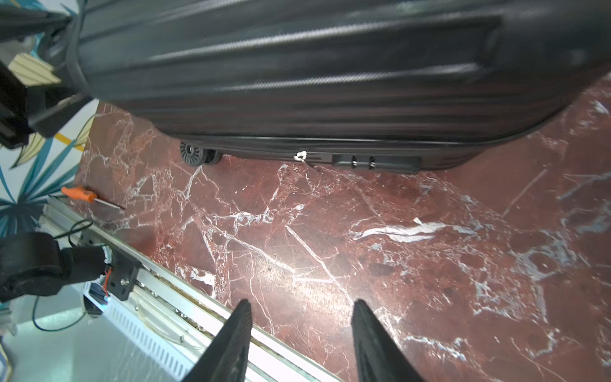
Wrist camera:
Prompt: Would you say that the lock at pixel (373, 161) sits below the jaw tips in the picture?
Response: no

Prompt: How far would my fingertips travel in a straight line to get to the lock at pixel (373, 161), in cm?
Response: roughly 14.2 centimeters

